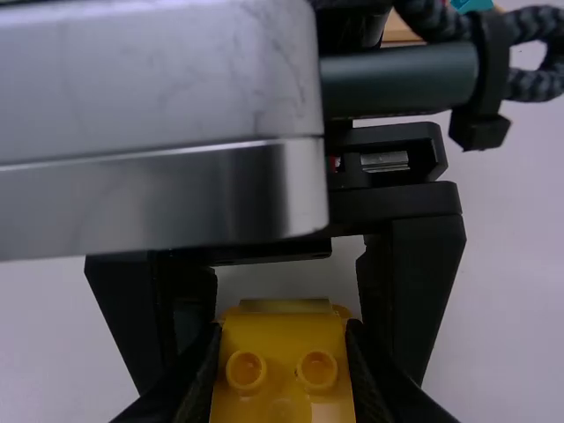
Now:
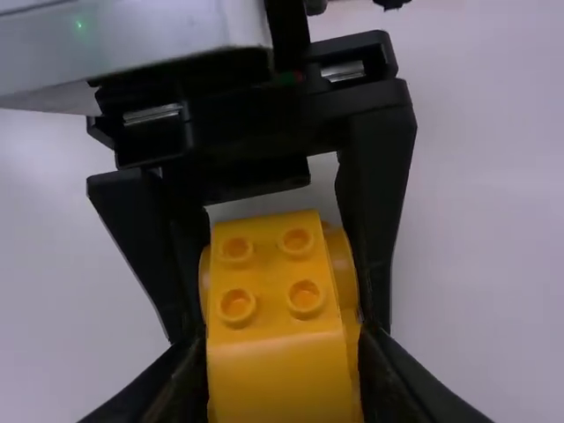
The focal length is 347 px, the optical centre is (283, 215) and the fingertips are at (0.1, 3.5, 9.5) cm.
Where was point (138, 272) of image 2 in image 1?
[123, 351]
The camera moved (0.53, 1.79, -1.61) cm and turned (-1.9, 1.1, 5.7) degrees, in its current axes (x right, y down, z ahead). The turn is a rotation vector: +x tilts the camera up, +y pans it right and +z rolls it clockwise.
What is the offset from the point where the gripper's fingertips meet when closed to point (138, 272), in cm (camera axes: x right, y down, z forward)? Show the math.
Same point in image 1: (123, 351)
Lens distortion: small
Corrected for the turn = (123, 351) rotated by (1.9, -1.1, -5.7) degrees = (131, 354)
Parallax in y = 354 − 272 = 82 px
Pixels from centre = 354 − 215 = 139 px
Depth = (focal length × move down − pixels from centre × move ahead) ÷ parallax = (347 × 1.79 − 139 × (-1.61)) ÷ 82 = (621.13 − (-223.79)) ÷ 82 = 844.92 ÷ 82 = 10.3 cm
Right of the camera = (x − centre x) × depth ÷ focal length = (138 − 283) × 10.3 ÷ 347 = -4.3 cm
Down from the camera = (y − centre y) × depth ÷ focal length = (272 − 215) × 10.3 ÷ 347 = 1.7 cm
From the fingertips = (right, down, depth) − fingertips = (-4.3, 1.7, 10.3) − (0.1, 3.5, 9.5) = (-4.4, -1.8, 0.8) cm
Is that point where the fingertips would close? maybe
